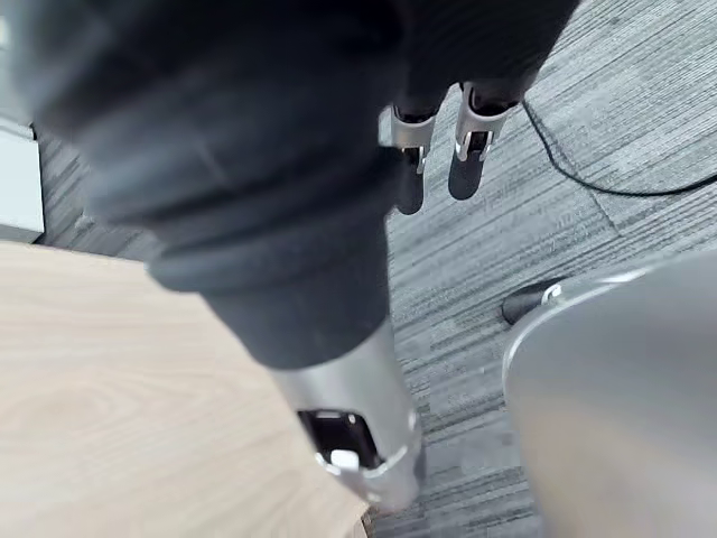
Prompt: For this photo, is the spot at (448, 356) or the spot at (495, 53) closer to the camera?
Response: the spot at (495, 53)

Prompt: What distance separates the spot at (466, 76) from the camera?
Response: roughly 8.4 cm

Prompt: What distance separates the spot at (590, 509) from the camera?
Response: roughly 12.1 cm

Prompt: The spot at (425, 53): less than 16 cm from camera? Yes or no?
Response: yes

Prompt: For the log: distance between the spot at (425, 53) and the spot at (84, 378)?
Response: roughly 40.1 cm

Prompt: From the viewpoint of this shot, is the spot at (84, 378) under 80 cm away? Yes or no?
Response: yes

